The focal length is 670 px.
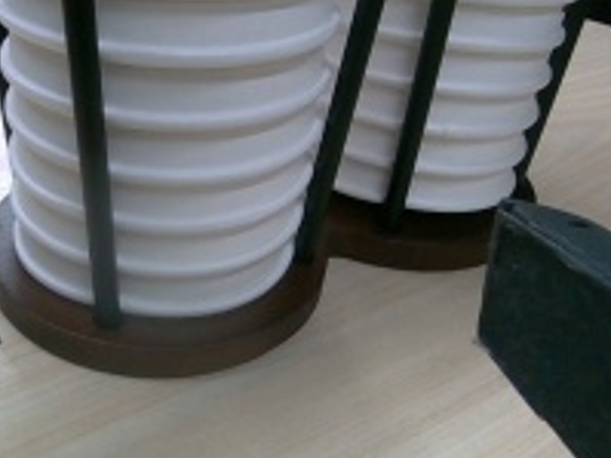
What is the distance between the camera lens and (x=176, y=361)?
172mm

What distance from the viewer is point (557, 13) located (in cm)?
21.4

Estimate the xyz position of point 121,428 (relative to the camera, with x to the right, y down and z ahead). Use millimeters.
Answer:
(-45, 49, 159)

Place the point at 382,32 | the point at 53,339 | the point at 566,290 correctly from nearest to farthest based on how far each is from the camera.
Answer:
the point at 566,290 < the point at 53,339 < the point at 382,32

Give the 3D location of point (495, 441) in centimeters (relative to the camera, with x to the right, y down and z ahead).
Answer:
(4.6, 5.3, 18.1)

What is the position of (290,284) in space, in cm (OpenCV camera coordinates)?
(-0.5, 1.6, 19.9)

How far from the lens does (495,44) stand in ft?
0.668

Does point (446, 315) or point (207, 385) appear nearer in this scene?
point (207, 385)

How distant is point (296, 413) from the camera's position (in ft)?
0.573

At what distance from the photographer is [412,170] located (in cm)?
22.0

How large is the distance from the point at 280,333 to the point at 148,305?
1.53 inches

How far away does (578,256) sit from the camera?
91 millimetres

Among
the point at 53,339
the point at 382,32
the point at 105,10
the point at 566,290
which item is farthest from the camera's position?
the point at 382,32

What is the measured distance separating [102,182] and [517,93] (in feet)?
0.439

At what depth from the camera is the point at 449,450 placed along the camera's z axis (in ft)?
0.576

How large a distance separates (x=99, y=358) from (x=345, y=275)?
0.090 meters

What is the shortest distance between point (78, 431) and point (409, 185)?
12.9cm

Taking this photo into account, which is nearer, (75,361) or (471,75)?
(75,361)

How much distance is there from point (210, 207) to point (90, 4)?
0.057 m

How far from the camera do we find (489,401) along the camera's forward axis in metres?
0.192

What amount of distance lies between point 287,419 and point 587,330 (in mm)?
100

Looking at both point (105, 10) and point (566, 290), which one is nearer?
point (566, 290)

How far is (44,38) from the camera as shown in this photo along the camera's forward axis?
135 mm
